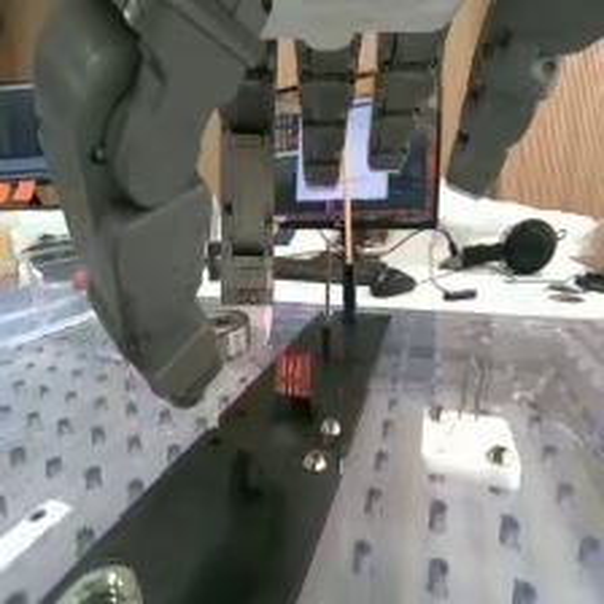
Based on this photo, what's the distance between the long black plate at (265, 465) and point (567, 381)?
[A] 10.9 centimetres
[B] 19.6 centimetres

[B] 19.6 centimetres

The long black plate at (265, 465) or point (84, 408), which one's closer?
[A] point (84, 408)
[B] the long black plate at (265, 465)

[B] the long black plate at (265, 465)

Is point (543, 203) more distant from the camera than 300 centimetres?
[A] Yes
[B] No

[B] No

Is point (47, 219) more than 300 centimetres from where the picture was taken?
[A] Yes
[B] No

[B] No

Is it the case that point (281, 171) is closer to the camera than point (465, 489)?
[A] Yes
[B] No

[B] No

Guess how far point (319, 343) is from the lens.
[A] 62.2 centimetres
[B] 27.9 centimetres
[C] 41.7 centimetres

[B] 27.9 centimetres

